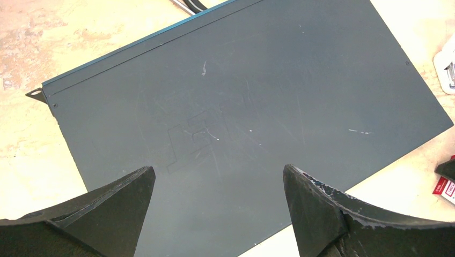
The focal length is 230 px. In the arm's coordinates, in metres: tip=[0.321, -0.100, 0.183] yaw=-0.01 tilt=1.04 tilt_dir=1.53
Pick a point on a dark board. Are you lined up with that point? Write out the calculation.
Dark board: pixel (273, 84)
Where the gripper would land if it went straight down: (218, 173)
Gap right in the image ≈ 0.069 m
Gap up in the image ≈ 0.113 m
Image right, in the arm's axes = (cos(yaw), sin(yaw)) = (cos(-0.01), sin(-0.01)) = (1.000, -0.010)
Image up, in the arm's axes = (-sin(yaw), cos(yaw)) = (0.010, 1.000)
Move = gap right × image right + gap up × image up = 0.069 × (1.000, -0.010) + 0.113 × (0.010, 1.000) = (0.070, 0.112) m
Target = tip + move = (0.321, -0.100) + (0.070, 0.112) = (0.391, 0.012) m
Distance to move = √(0.070² + 0.112²) = 0.132 m
Lined up (within 0.02 m)? 0.132 ≥ 0.02, so no
